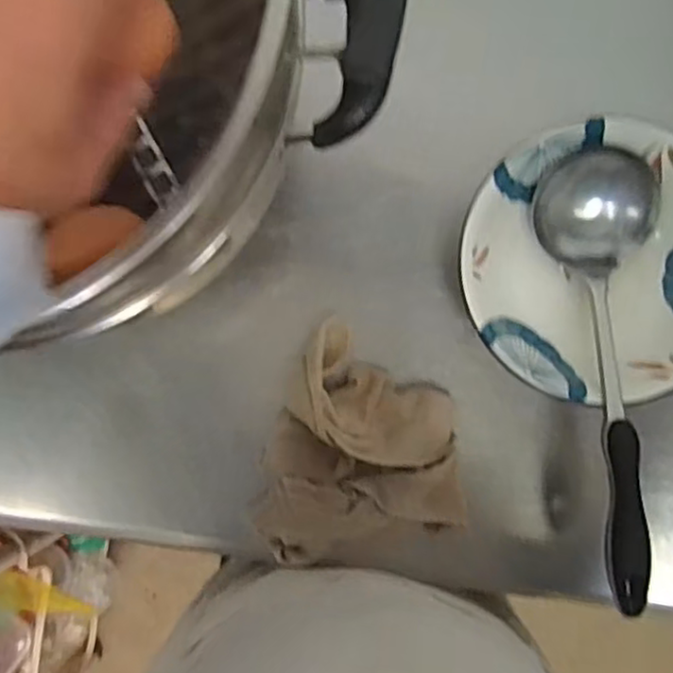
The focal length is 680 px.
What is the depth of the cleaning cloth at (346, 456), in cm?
52.1
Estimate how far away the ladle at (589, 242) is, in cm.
49.8
